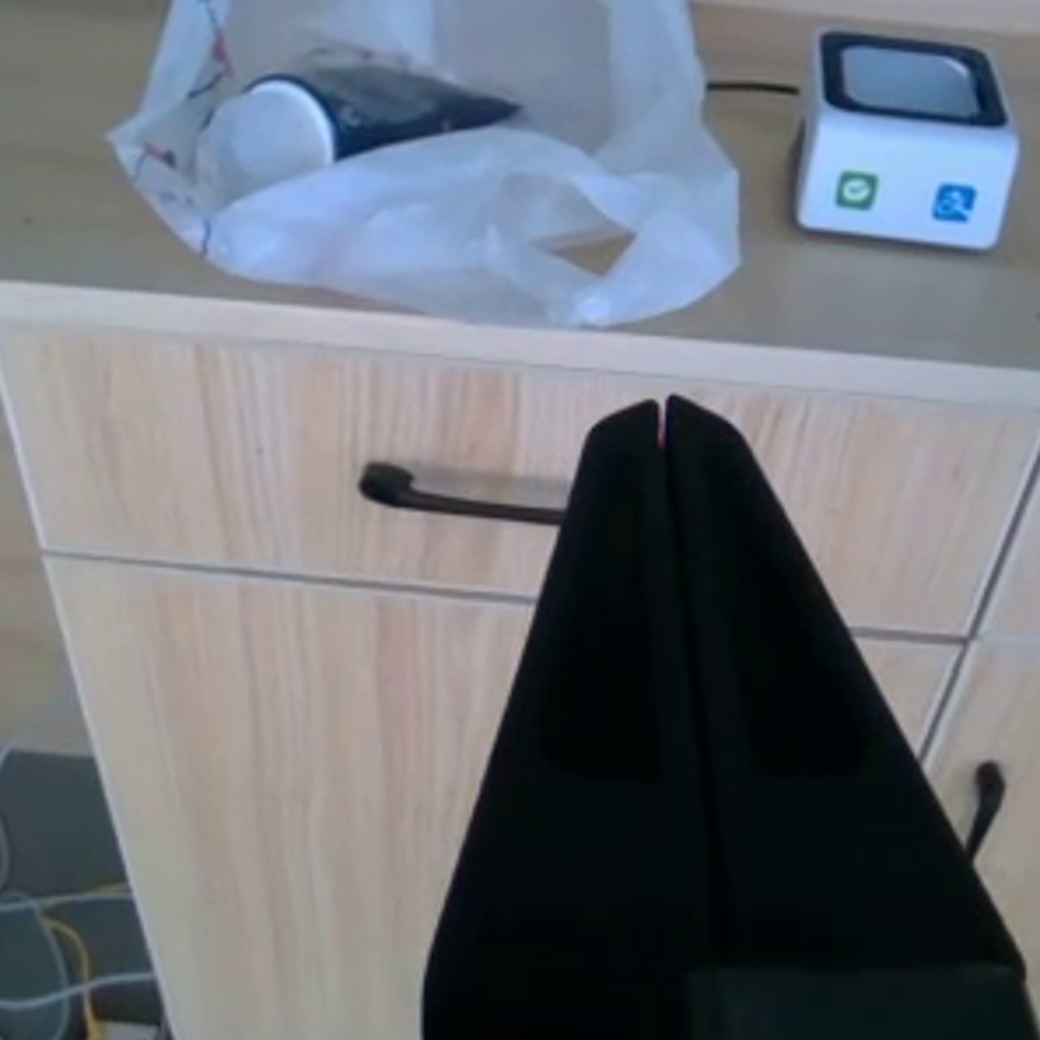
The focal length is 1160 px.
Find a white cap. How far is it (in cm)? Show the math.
Position in the image: (267, 145)
Endpoints: (202, 158), (323, 113)
Span in pixels = sqrt((323 - 202)^2 + (158 - 113)^2) = 129 px
Real span ≈ 5.6 cm
Distance = focal length * real span / span in pixels = 1160 * 5.6 / 129 = 50.4 cm
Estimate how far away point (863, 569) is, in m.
0.538
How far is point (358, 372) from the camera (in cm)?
48.3
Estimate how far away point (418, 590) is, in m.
0.556
